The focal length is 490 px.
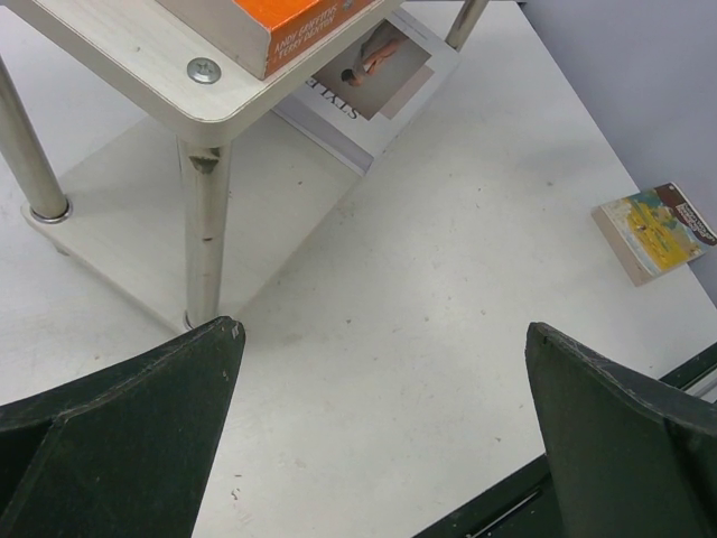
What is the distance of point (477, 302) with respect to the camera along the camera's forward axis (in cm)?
59.5

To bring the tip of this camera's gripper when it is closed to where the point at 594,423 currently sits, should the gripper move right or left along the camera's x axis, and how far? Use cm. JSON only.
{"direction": "right", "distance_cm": 4.0}

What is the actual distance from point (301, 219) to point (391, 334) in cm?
16.2

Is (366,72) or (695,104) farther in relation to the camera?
(695,104)

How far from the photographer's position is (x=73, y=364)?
0.449 meters

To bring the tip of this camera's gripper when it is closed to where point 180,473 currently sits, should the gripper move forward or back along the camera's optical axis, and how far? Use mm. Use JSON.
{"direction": "back", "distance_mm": 37}

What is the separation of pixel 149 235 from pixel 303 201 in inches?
5.85

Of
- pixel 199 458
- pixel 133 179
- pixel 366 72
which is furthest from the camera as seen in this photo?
pixel 366 72

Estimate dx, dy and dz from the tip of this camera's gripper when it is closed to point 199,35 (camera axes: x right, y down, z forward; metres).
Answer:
(-0.067, -0.107, 0.039)

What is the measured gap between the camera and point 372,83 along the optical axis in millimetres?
547

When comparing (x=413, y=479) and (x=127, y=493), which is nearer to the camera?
(x=127, y=493)

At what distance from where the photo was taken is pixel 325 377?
50.5cm

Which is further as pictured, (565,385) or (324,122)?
(324,122)

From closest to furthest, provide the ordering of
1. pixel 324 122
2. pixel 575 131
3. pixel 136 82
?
pixel 136 82, pixel 324 122, pixel 575 131

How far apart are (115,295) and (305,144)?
0.244 meters

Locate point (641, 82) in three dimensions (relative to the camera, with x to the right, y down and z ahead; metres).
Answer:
(0.480, -0.317, 0.782)

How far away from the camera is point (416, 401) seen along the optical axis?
0.520 meters

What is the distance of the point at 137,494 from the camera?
0.311 ft

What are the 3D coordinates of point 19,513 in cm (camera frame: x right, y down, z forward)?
(-4.5, 3.3, 6.8)

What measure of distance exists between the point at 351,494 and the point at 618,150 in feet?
2.484

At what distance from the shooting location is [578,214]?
27.95 inches

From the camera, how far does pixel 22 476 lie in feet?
0.222

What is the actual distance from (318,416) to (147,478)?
0.403 meters

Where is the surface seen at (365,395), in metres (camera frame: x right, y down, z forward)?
(0.009, 0.132, 0.509)

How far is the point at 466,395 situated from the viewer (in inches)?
21.23

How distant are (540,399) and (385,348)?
1.347ft

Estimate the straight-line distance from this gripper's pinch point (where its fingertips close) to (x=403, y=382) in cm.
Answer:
39.3
